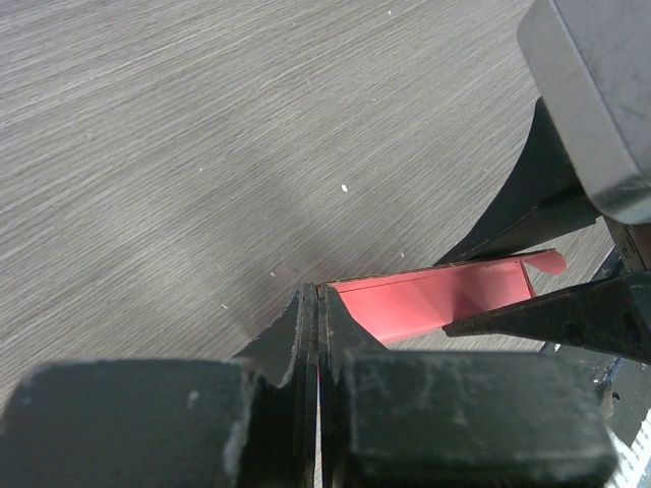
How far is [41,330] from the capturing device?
0.196 m

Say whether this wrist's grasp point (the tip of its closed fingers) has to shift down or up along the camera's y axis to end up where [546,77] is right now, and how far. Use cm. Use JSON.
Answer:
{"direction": "up", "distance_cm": 4.5}

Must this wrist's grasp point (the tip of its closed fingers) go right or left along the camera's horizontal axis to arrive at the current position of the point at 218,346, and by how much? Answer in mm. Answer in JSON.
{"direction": "left", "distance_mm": 58}

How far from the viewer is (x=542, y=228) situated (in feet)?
0.506

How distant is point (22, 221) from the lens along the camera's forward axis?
0.205 m

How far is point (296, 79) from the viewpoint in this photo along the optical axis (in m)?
0.287

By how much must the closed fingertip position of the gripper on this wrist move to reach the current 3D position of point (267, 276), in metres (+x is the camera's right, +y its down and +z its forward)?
(-0.033, 0.000, 0.095)

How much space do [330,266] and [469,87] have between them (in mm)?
216

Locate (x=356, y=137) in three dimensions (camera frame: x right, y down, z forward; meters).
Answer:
(0.022, -0.080, 0.293)

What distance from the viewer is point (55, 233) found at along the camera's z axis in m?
0.209

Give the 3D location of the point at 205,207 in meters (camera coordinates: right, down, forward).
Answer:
(-0.073, -0.023, 0.241)

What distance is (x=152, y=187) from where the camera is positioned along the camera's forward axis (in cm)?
23.2

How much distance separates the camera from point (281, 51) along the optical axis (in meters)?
0.288

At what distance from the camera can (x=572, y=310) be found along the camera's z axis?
12.3cm

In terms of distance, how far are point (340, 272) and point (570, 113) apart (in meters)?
0.208

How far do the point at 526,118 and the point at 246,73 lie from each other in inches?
10.19

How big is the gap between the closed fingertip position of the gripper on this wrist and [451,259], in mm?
72

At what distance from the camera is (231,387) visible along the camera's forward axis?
0.033 m

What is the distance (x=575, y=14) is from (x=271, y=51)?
0.263m

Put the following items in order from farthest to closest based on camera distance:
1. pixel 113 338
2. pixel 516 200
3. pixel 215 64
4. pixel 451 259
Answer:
pixel 215 64 → pixel 113 338 → pixel 451 259 → pixel 516 200

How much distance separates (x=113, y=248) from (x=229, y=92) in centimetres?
12.6

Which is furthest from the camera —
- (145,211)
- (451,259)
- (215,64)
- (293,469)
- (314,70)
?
(314,70)

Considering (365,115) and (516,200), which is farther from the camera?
(365,115)

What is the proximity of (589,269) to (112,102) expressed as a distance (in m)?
0.391

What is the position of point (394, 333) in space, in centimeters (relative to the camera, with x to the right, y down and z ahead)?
(3.0, 3.8, 17.5)

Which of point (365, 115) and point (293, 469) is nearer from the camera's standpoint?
point (293, 469)

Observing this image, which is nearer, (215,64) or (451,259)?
(451,259)
